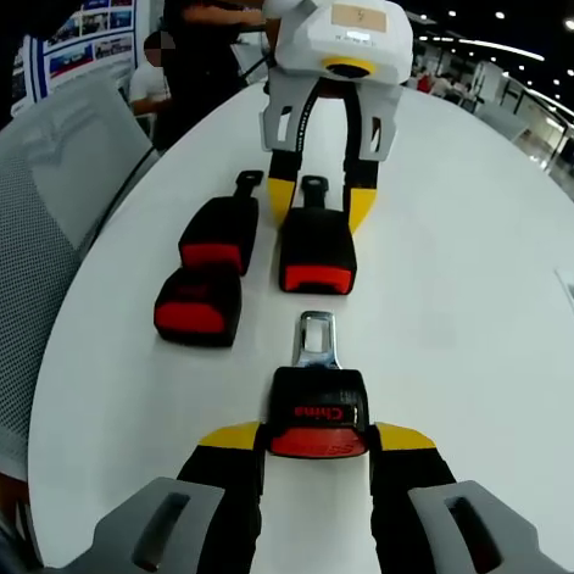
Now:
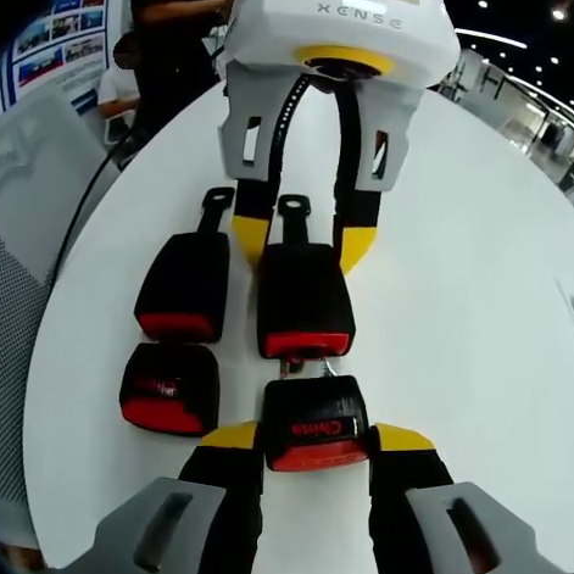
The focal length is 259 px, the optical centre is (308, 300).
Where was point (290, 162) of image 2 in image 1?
[311, 150]
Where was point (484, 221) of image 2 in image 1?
[486, 211]
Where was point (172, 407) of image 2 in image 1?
[201, 308]
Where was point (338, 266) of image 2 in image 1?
[347, 225]
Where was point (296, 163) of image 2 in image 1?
[316, 152]
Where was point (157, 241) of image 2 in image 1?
[197, 205]
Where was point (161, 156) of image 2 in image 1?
[199, 143]
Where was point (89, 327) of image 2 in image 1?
[130, 266]
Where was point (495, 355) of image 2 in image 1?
[488, 316]
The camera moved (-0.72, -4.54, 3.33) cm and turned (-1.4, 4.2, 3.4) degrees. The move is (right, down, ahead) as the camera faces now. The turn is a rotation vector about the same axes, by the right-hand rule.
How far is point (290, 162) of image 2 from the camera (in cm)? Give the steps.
In image 1: (311, 150)
Lens distortion: too large to triangulate
Depth by eye ≈ 27.6 cm
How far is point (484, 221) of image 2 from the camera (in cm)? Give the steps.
In image 1: (486, 211)
Lens distortion: too large to triangulate
Depth by eye ≈ 27.6 cm
